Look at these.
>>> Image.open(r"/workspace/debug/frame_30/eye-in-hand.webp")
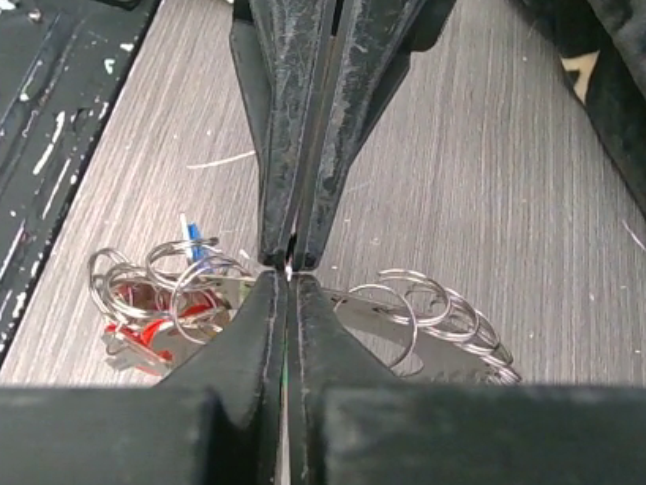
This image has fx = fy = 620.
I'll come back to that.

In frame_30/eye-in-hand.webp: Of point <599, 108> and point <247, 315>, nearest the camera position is point <247, 315>.
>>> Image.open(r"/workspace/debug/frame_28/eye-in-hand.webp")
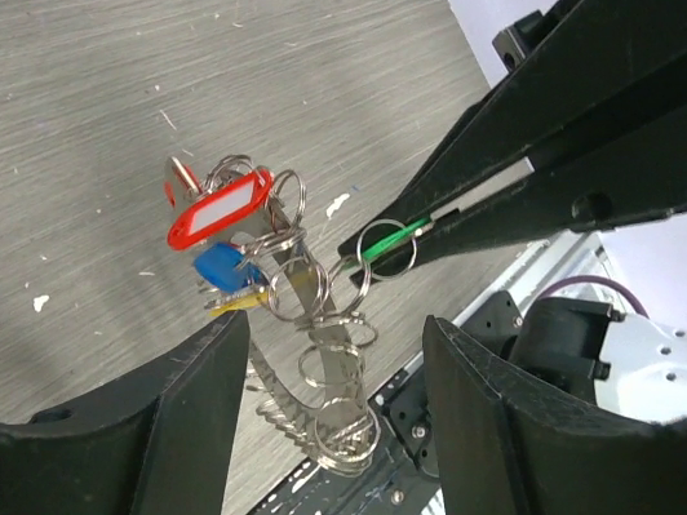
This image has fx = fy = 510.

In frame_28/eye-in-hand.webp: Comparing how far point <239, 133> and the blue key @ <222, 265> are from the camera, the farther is point <239, 133>.
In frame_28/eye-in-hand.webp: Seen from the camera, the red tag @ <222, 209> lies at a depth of 179 millimeters.
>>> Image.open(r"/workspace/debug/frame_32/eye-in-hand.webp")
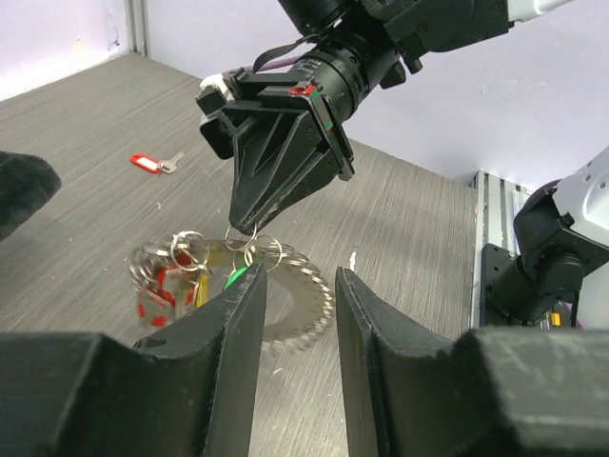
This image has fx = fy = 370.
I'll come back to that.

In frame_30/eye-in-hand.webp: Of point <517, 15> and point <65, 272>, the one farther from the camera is point <517, 15>.
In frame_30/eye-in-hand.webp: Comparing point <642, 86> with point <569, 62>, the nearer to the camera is point <642, 86>.
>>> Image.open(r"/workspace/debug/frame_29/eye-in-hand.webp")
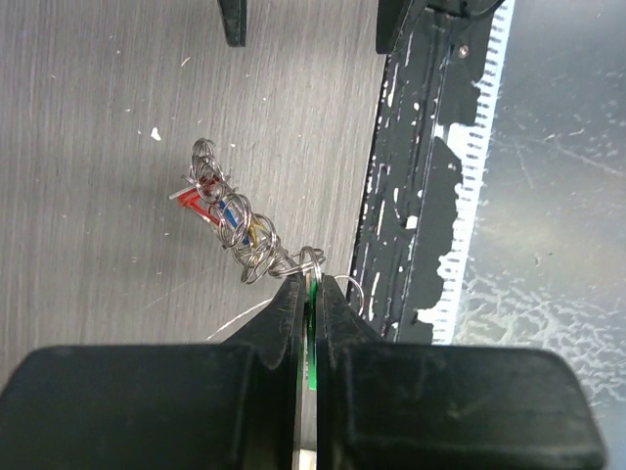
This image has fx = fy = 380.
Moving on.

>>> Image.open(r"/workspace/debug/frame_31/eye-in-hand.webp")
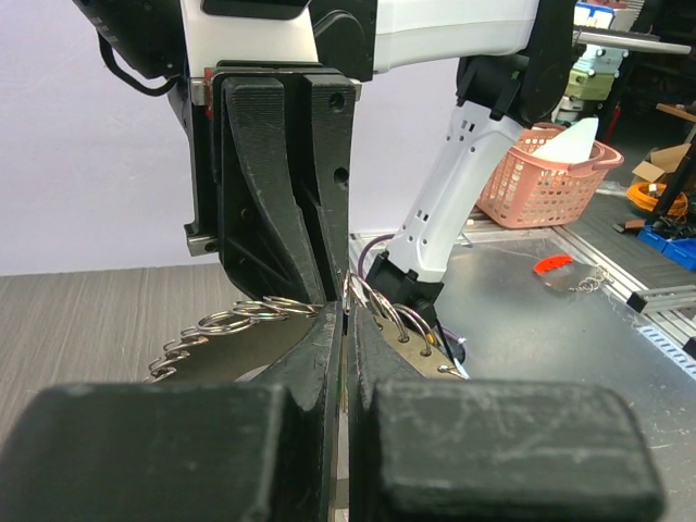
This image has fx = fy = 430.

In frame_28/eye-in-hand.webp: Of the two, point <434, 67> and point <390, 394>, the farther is point <434, 67>.
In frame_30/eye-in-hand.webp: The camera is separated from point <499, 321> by 402 millimeters.
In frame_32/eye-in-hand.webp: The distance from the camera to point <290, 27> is 639 millimeters.
